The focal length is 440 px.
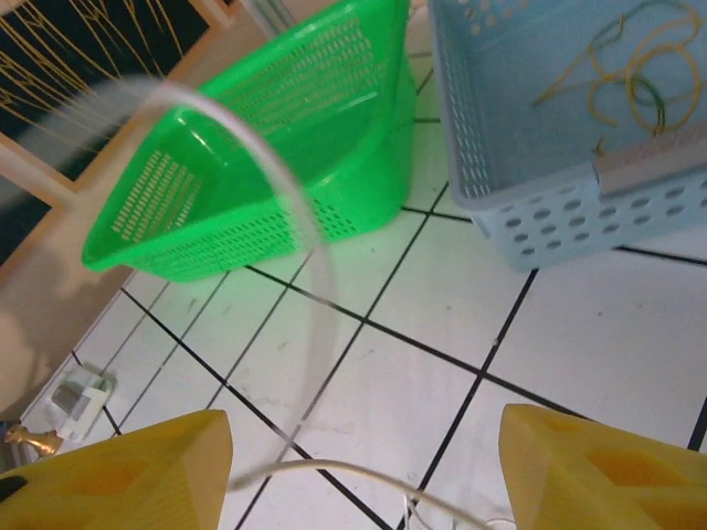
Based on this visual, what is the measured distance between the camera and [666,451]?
6.9 centimetres

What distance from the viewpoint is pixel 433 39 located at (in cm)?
31.8

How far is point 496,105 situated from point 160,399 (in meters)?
0.40

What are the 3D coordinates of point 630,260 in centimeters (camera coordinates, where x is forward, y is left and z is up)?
(24.2, -15.5, 0.5)

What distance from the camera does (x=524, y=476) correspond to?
0.265ft

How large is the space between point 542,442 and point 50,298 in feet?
2.29

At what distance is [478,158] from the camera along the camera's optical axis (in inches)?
11.78

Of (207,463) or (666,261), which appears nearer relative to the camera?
(207,463)

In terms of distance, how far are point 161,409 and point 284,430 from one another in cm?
15.6

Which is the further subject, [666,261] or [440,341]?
[440,341]

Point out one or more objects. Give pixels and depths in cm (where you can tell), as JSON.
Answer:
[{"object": "green basket", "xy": [252, 169], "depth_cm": 55.1}, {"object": "pale cable", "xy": [365, 474]}, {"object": "blue basket", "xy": [552, 211], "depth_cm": 22.1}]

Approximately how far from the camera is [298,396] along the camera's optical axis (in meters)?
0.32

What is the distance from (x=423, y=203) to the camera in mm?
356

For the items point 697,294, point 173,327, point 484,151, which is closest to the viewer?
point 697,294

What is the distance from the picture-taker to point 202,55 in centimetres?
66.3

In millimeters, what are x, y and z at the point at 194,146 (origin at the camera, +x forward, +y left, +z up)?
(572, 208, 162)

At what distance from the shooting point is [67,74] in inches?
22.01
